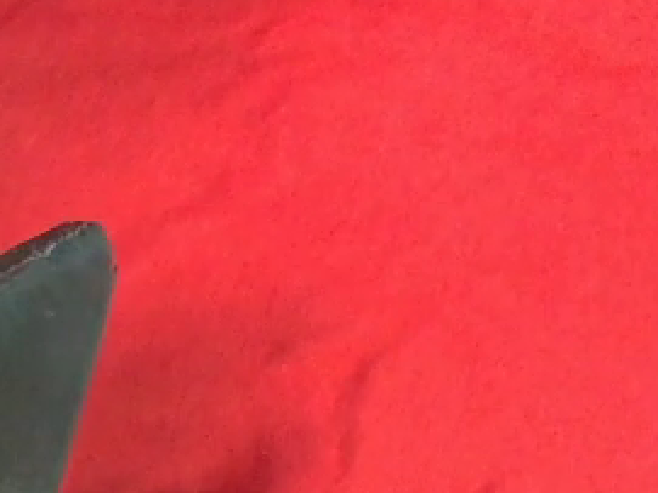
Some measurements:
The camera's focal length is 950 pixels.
Give an estimate of the distance between the surface at (270,134) and the surface at (569,273).
Answer: 3.6 inches
Which of these two is further from the camera: the surface at (632,282), the surface at (44,173)?
Answer: the surface at (632,282)
Depth reading at the surface at (513,40)?
Answer: 9.1 inches
Roughly how far is the surface at (275,212) from the surface at (44,173) in the actual scene?
Answer: 2.0 inches
What's farther from the viewpoint: the surface at (569,273) or the surface at (270,134)?
Answer: the surface at (569,273)
Estimate how far from the lens the surface at (309,273) is.
Answer: 9.0 inches
